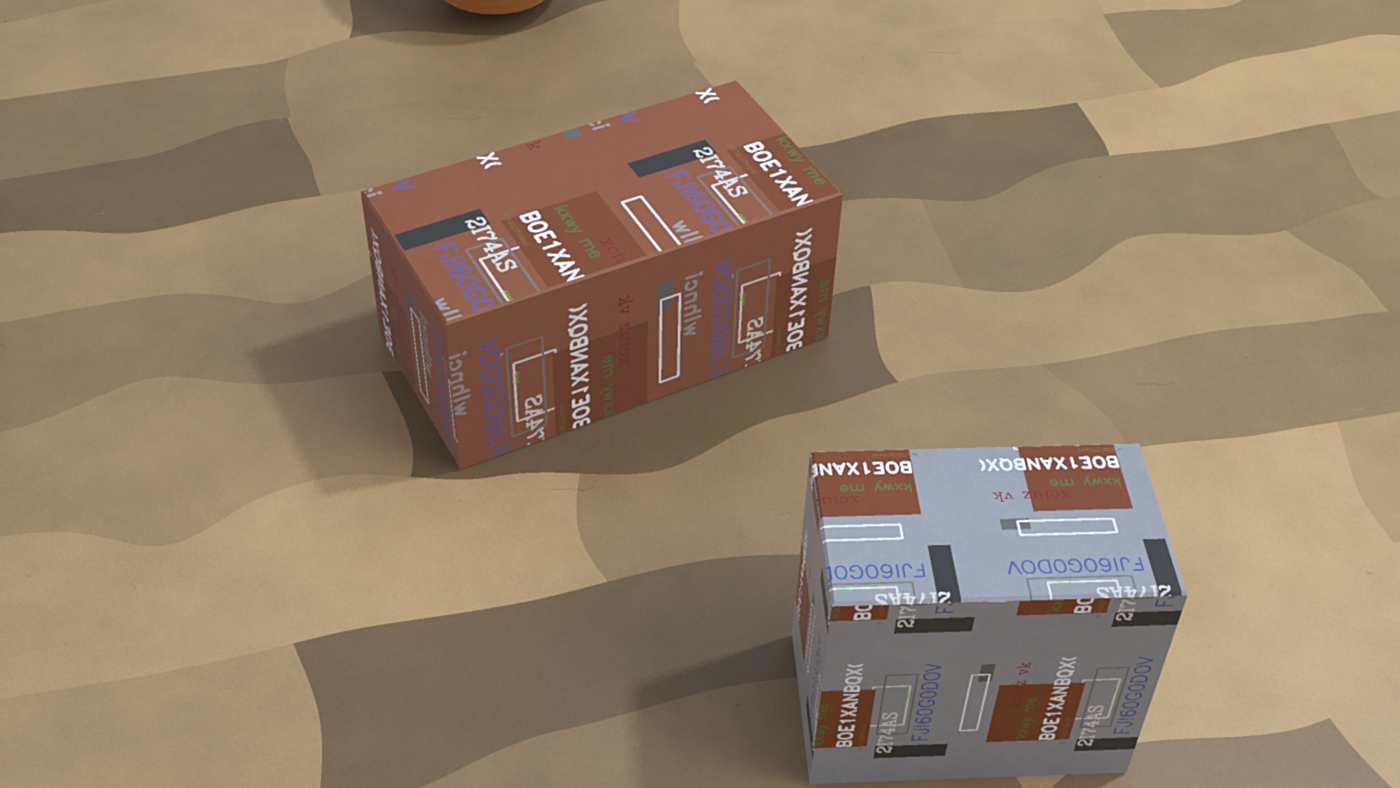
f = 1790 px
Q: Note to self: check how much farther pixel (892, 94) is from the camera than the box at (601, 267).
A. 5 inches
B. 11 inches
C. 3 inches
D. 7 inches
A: D
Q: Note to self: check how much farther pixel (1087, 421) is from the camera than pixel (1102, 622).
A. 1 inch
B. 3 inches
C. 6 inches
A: C
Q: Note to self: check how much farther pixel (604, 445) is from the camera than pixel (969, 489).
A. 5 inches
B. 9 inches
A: A
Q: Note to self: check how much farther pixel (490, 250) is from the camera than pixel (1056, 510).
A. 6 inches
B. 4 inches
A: B
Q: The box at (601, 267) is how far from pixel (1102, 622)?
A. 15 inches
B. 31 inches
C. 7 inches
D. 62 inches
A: C
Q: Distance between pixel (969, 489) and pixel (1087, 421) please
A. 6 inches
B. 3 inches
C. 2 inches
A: A
